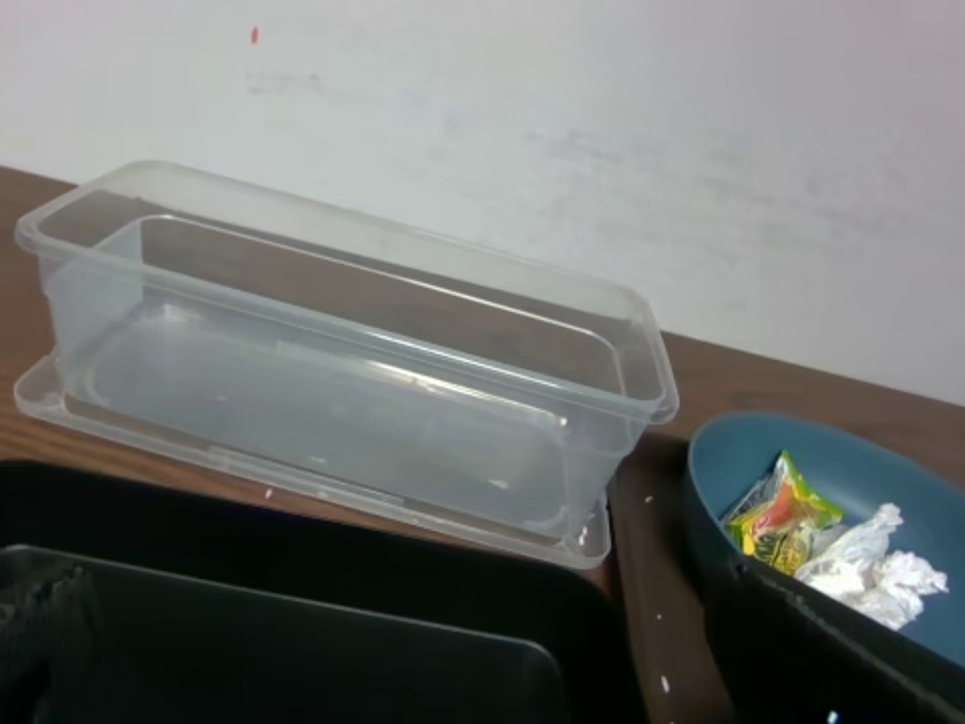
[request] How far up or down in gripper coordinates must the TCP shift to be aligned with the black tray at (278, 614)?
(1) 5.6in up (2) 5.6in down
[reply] (2) 5.6in down
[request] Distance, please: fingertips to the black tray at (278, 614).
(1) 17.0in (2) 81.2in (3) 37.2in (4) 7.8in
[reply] (4) 7.8in
